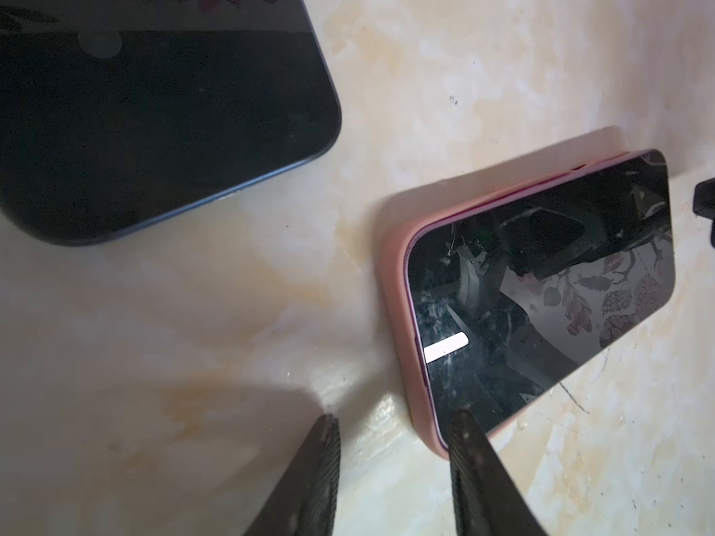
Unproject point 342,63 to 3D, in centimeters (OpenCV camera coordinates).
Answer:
(-0.4, -5.6, 9.7)

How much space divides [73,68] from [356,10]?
0.071 metres

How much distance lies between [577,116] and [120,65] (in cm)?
16.7

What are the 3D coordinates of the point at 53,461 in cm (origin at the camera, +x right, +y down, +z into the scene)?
(-6.1, 3.6, 8.0)

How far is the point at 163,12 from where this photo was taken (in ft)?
0.240

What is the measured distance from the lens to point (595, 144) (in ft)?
0.494

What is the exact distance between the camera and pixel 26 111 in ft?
0.220

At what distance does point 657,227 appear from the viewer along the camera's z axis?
0.145 meters

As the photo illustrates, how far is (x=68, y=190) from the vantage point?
71mm

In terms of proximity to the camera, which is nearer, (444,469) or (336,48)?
(336,48)

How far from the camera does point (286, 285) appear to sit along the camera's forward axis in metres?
0.096

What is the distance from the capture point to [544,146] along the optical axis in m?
0.135

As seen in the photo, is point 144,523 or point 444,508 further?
point 444,508

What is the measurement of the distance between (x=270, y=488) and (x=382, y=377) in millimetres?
40

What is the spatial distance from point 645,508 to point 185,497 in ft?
0.786

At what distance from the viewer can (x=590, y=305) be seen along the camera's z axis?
13.1cm

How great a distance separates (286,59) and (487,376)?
0.346 ft

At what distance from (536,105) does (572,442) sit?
0.144 metres

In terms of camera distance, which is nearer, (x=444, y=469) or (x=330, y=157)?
(x=330, y=157)

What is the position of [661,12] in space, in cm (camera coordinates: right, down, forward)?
(17.6, -13.9, 17.1)

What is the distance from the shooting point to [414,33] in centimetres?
10.6
